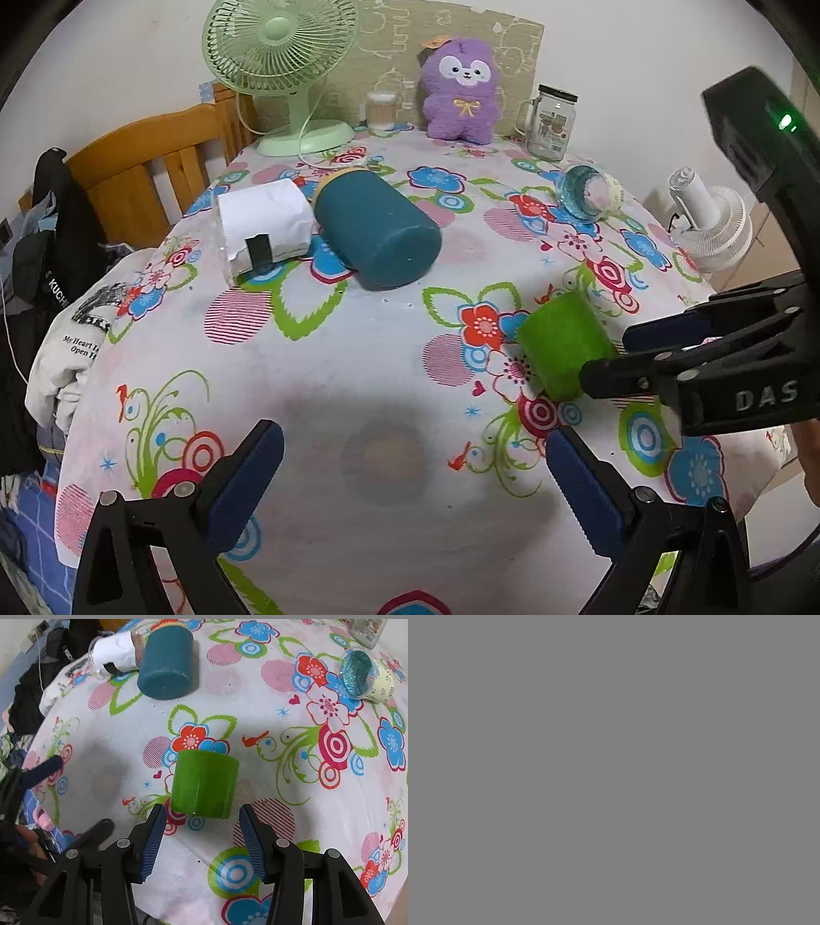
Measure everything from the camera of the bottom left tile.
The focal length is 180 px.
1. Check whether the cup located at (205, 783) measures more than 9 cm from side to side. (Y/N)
N.
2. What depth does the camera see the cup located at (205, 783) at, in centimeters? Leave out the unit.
12.1
